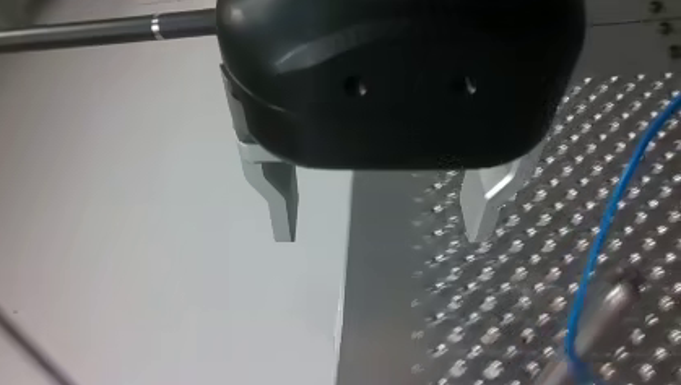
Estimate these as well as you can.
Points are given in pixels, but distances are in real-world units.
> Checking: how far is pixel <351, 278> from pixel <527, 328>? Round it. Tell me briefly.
Straight-line distance, pixel <351, 278> to pixel <527, 328>: 11 cm.
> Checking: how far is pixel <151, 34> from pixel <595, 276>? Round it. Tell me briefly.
Straight-line distance, pixel <151, 34> to pixel <595, 276>: 54 cm.
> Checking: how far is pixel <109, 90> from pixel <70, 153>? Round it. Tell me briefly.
Straight-line distance, pixel <109, 90> to pixel <70, 153>: 27 cm.
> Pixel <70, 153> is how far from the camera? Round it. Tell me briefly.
The depth of pixel <70, 153> is 153 cm.
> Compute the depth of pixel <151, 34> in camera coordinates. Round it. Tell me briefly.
The camera sees pixel <151, 34> at a depth of 60 cm.
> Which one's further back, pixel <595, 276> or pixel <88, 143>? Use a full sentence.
Checking pixel <595, 276> against pixel <88, 143>, the farther from the camera turns out to be pixel <88, 143>.
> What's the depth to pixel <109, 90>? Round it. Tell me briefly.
From the lens, pixel <109, 90> is about 168 cm away.
